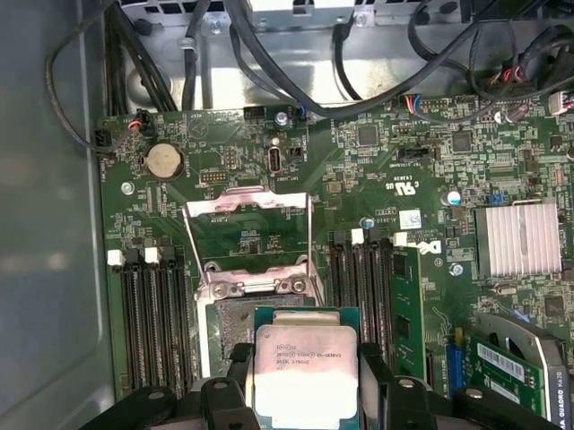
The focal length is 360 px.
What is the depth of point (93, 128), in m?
0.208
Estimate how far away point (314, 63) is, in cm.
22.9
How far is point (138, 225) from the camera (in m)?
0.212
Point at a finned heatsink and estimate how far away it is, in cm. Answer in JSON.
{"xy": [517, 236], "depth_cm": 20.8}
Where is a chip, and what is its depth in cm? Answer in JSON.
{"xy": [463, 138], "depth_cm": 21.8}
